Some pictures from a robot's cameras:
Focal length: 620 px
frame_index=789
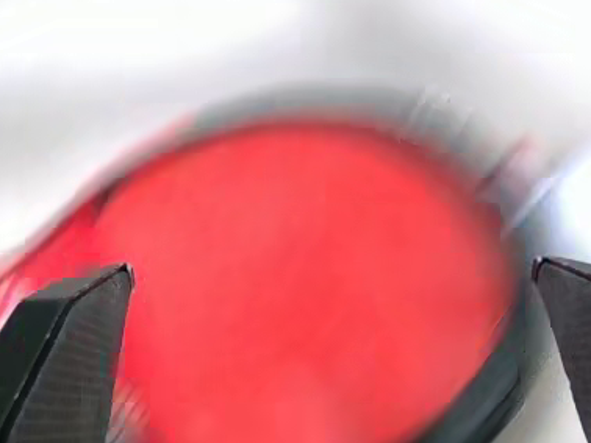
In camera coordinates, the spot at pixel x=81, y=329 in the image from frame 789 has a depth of 0.079 m.
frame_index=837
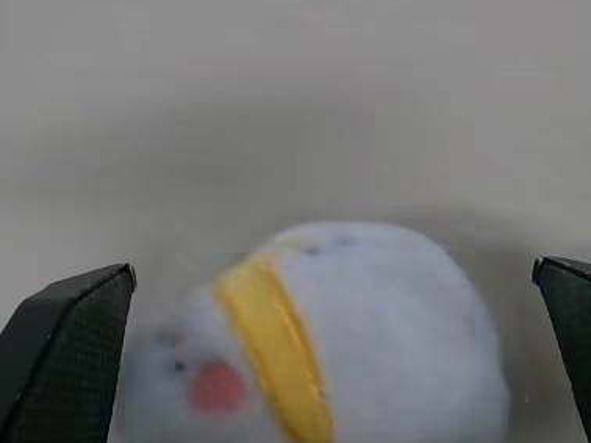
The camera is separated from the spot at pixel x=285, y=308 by 0.092 m.
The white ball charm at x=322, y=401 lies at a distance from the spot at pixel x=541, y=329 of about 0.046 m.
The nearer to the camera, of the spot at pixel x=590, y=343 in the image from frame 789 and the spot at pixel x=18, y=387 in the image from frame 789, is the spot at pixel x=18, y=387 in the image from frame 789.
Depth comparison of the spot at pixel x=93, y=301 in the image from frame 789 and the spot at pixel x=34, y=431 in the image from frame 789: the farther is the spot at pixel x=93, y=301 in the image from frame 789.
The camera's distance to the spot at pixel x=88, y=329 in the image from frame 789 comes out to 0.082 m.
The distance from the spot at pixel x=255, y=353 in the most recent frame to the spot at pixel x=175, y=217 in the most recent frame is 0.047 m.
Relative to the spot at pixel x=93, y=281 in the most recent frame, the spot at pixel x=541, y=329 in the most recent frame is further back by 0.025 m.
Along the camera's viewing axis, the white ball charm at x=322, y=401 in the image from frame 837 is 0.085 m out.
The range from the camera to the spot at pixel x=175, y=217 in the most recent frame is 0.128 m.
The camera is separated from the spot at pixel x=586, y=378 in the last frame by 0.088 m.
